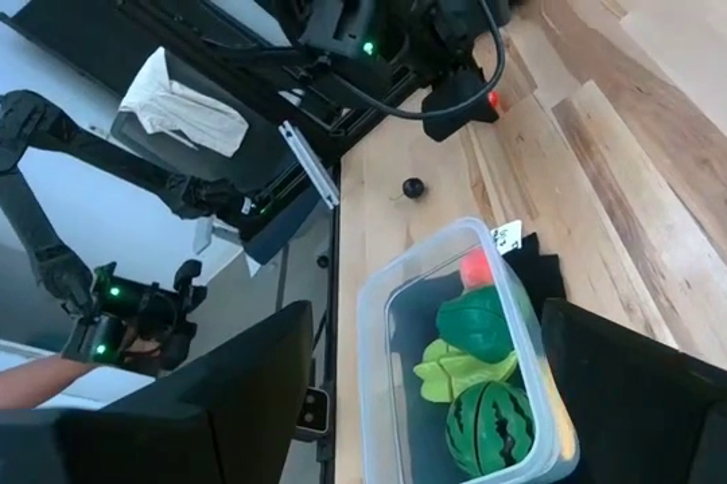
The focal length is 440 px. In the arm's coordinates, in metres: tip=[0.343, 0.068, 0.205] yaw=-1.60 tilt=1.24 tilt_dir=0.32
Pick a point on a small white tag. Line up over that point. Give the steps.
Small white tag: pixel (508, 233)
Going straight down, the gripper lands at: (705, 477)
Error right in the picture ~ -0.067 m
Error up in the picture ~ 0.202 m
Picture right, in the arm's axes = (cos(yaw), sin(yaw)) = (cos(-1.60), sin(-1.60)) = (-0.029, -1.000)
Picture up, in the arm's axes = (-sin(yaw), cos(yaw)) = (1.000, -0.029)
Move = error right * picture right + error up * picture up = -0.067 * (-0.029, -1.000) + 0.202 * (1.000, -0.029) = (0.204, 0.061) m
Target = tip + move = (0.343, 0.068) + (0.204, 0.061) = (0.547, 0.129) m
Length of the move = sqrt(0.204**2 + 0.061**2) = 0.213 m
Lined up to begin with (within 0.02 m)? 0.213 >= 0.02, so no
